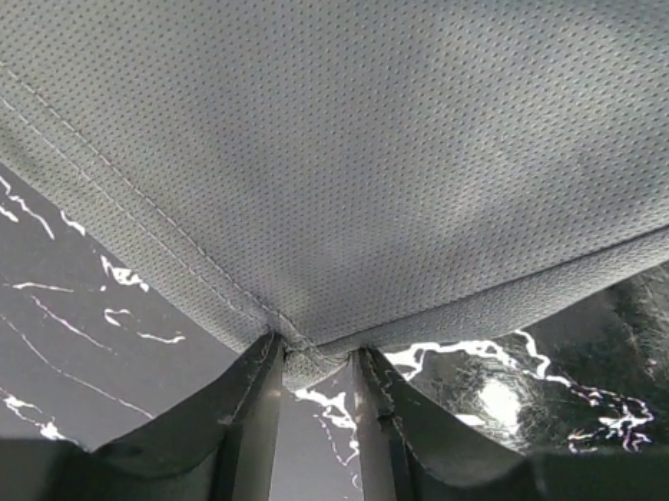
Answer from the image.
<question>Give the 3D distance separating point [575, 264] and point [13, 378]. Measure in millimetres. Reply in plain English.</question>
<answer>It's about 174 millimetres.</answer>
<question>At what distance from the camera does point [242, 116] appear (millimetres)? Reply in plain English.</question>
<answer>Estimated at 111 millimetres.</answer>
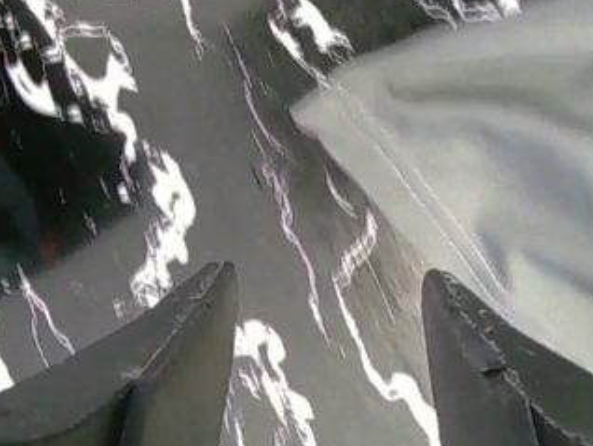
<question>Give the 3D distance separating point [554, 155] and point [86, 73]. Measure in millimetres. Reply in plain English.</question>
<answer>It's about 188 millimetres.</answer>
<question>At what distance from the camera does point [86, 73] appear (millimetres)? Reply in plain English.</question>
<answer>Estimated at 301 millimetres.</answer>
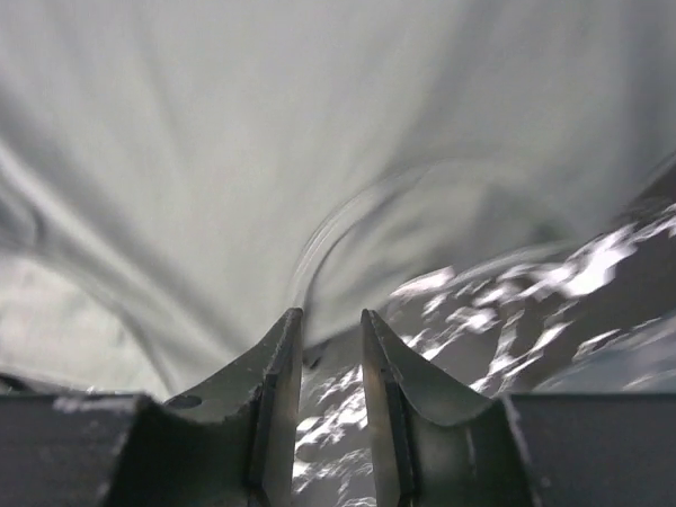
<question>Give the 3D distance separating point [112, 367] and point [563, 337]. Measure in millimetres. Reply in plain English.</question>
<answer>It's about 303 millimetres.</answer>
<question>At what distance from the camera does point [47, 140] appear (millimetres)? Reply in plain English.</question>
<answer>Estimated at 243 millimetres.</answer>
